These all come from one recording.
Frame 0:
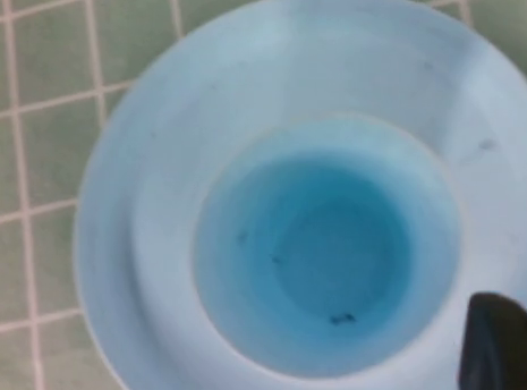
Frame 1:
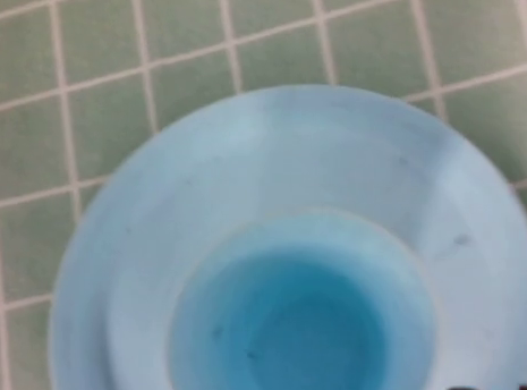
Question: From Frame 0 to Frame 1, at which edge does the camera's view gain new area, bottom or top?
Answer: top

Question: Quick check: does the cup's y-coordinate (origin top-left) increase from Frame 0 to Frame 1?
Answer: yes

